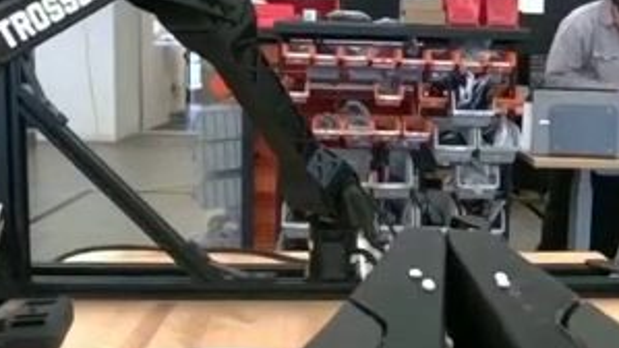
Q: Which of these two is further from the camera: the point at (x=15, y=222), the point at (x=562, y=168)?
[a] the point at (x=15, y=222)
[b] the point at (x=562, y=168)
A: b
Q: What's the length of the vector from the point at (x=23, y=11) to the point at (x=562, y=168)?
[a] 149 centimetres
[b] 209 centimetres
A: b
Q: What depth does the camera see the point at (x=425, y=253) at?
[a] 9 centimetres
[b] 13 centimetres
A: a
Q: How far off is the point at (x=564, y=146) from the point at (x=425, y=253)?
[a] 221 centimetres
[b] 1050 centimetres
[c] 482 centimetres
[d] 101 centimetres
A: a
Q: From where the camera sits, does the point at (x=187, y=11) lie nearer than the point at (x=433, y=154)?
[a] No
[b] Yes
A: b
